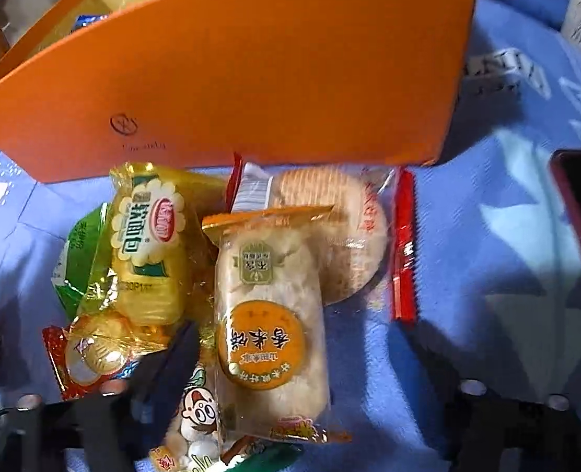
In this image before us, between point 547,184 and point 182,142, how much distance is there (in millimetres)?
220

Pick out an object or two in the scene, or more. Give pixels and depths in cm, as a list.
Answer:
- yellow bread packet (147,249): 12.7 cm
- orange round label (267,328): 11.1 cm

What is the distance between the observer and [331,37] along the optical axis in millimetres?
104

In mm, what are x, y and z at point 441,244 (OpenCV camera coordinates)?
(75, 4, 148)

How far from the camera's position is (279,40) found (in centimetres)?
10.8

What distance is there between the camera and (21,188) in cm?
25.2

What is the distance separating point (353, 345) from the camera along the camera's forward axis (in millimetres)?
141

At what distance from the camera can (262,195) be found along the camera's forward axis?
0.529 ft

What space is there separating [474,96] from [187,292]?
0.707 ft

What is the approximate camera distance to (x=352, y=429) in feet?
0.404

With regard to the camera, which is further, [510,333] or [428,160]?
[428,160]

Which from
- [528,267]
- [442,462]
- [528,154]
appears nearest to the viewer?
[442,462]

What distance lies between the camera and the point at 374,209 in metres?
0.152

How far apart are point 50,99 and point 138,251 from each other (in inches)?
4.50

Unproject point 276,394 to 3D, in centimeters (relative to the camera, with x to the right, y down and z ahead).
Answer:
(-0.5, 5.5, 10.3)

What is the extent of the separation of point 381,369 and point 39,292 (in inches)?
9.51

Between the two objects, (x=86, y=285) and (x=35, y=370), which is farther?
(x=35, y=370)

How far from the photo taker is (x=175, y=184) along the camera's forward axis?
0.141 m
